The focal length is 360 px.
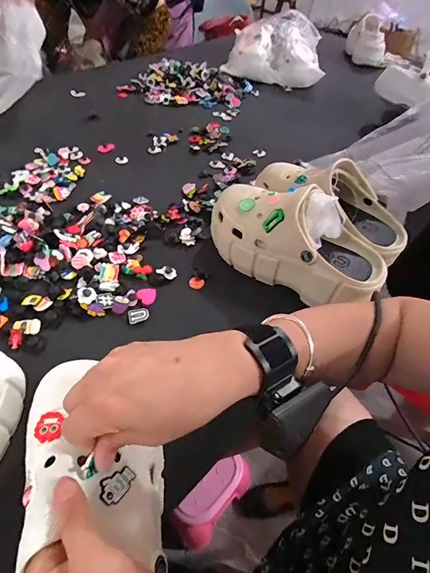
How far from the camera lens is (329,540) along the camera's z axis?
391 millimetres

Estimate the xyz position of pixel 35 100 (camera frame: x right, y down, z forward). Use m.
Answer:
(-0.389, -0.404, 0.803)

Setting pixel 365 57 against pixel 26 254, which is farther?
pixel 365 57

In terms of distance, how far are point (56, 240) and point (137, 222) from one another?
0.417 ft

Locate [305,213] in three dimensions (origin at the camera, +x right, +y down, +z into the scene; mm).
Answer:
(116, -94, 462)

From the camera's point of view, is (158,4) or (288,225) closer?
(288,225)

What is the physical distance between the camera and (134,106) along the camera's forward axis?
89.2cm

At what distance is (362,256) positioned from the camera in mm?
493

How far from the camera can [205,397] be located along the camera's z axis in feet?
0.80

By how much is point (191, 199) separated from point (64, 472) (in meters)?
0.49

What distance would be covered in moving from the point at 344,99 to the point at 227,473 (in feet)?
3.47

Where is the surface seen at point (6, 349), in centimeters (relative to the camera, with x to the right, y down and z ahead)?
(-25.0, 7.6, 43.5)

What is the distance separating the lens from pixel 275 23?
1.08 m

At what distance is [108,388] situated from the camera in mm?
234

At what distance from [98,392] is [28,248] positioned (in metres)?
0.38

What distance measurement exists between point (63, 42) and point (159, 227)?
3.680ft

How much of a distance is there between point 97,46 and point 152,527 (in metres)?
1.39

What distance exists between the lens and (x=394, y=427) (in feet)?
1.89

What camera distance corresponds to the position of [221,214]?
0.53 meters

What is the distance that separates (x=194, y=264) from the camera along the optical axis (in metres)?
0.54

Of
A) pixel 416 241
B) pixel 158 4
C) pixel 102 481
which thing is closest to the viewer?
pixel 102 481

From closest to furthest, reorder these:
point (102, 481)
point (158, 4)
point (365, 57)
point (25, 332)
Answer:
point (102, 481), point (25, 332), point (158, 4), point (365, 57)
